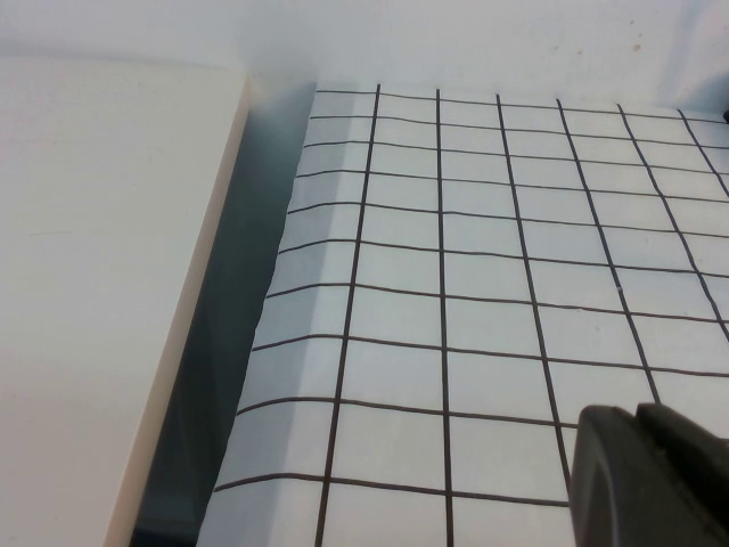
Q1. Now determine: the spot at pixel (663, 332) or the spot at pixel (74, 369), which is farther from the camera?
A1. The spot at pixel (663, 332).

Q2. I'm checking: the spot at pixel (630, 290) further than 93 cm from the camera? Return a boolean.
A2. False

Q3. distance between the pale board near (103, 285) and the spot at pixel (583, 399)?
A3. ~26.4 cm.

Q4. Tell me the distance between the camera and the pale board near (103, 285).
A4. ~37.7 cm.

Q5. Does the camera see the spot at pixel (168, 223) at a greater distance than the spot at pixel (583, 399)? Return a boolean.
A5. True

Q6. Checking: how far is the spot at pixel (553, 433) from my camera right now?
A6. ~34.4 cm.

